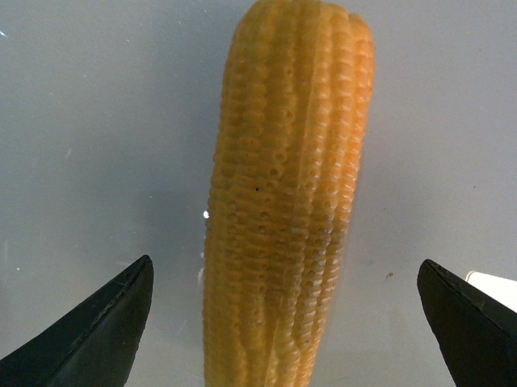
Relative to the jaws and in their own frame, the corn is 0.0 in to the right, 1.1 in up and 0.2 in forward.
